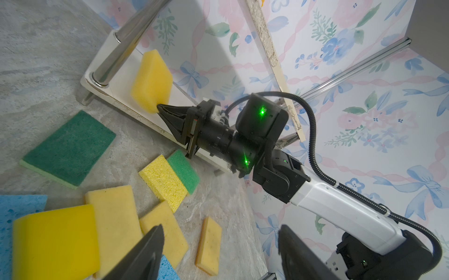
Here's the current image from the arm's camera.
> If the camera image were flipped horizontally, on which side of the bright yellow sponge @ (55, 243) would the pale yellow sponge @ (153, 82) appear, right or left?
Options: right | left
left
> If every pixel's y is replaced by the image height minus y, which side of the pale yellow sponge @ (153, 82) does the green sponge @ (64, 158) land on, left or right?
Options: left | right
left
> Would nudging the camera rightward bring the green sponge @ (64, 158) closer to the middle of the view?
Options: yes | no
no
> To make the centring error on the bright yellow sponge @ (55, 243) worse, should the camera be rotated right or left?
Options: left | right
right
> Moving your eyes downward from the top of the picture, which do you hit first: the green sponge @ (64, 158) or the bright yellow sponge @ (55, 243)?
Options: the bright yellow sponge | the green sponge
the green sponge
